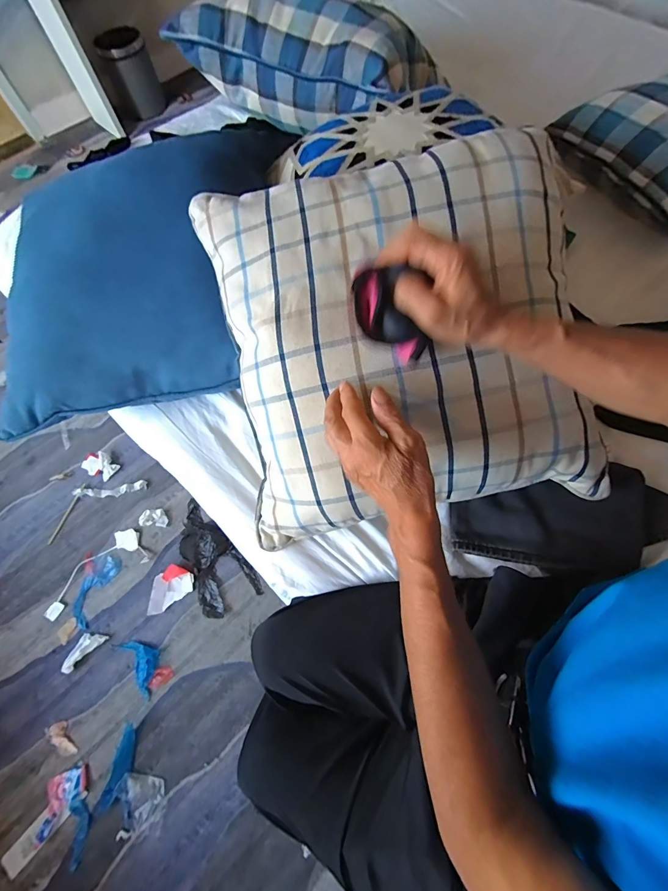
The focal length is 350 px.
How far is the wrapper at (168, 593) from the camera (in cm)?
96.7
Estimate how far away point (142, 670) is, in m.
0.90
